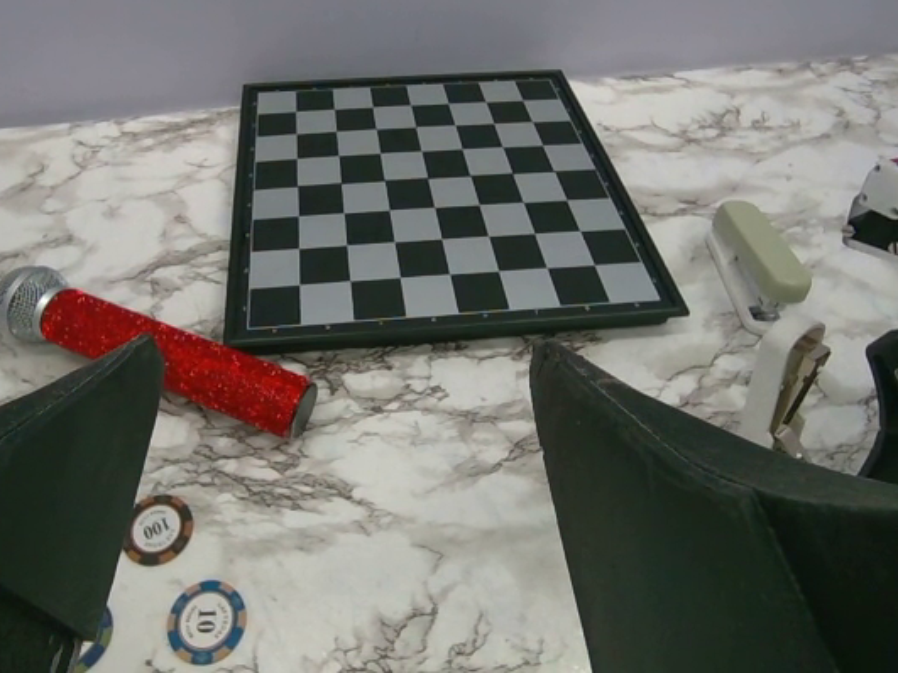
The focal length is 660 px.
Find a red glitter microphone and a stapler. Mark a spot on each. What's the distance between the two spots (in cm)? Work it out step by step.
Red glitter microphone: pixel (34, 305), depth ≈ 42.9 cm
Stapler: pixel (763, 276), depth ≈ 44.3 cm
Offset across the image ≈ 48.4 cm
Depth offset = 44.3 − 42.9 = 1.4 cm
Straight-line distance = √(offset across the image² + depth offset²) = √(48.4² + 1.4²) = 48.4 cm
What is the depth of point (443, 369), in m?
0.445
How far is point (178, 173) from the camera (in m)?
0.585
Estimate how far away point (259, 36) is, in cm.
61.6
